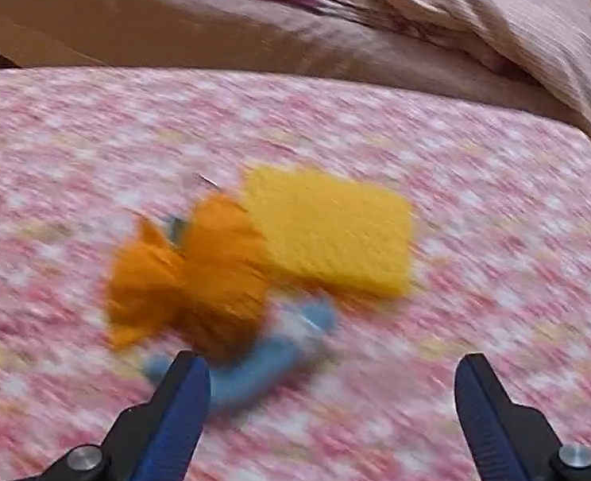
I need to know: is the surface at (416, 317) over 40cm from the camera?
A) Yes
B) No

B) No

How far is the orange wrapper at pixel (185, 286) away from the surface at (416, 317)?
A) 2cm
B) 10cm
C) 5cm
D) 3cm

B) 10cm

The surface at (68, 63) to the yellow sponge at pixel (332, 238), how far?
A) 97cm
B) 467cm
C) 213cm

A) 97cm

